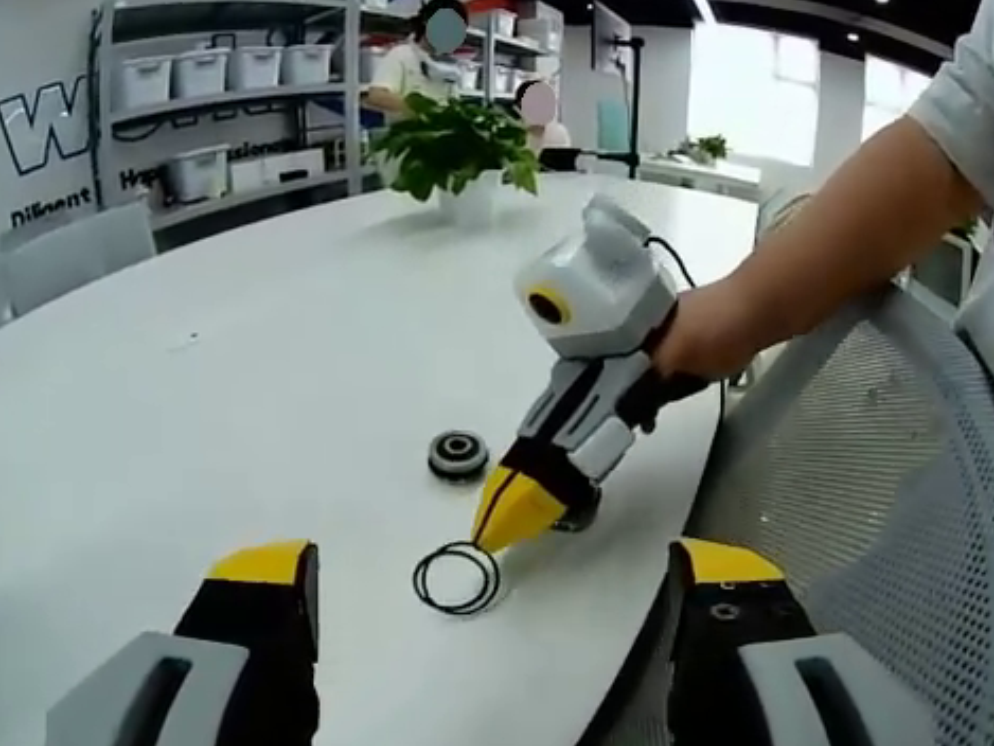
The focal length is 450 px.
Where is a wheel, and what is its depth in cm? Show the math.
Location: (456, 452)
Edges: (429, 455), (488, 455)
Size in the image = 488 - 429 = 59 px
Physical size ≈ 4.2 cm
Distance from the camera = focal length * physical size / size in the image = 450 * 4.2 / 59 = 32.0 cm
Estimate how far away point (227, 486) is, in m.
0.283
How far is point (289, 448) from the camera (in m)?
0.329
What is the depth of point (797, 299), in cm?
24.1
